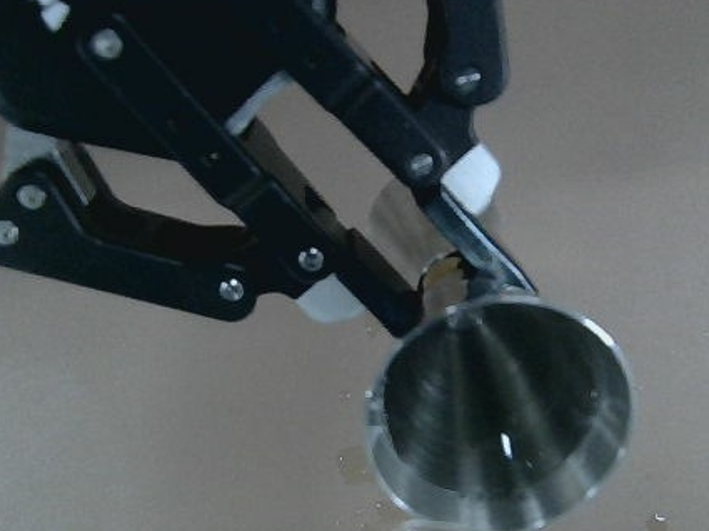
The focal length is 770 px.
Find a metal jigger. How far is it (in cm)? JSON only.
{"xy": [497, 408], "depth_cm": 14.3}
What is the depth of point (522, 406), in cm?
14.2
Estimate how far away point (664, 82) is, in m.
0.371
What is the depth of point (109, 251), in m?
0.156
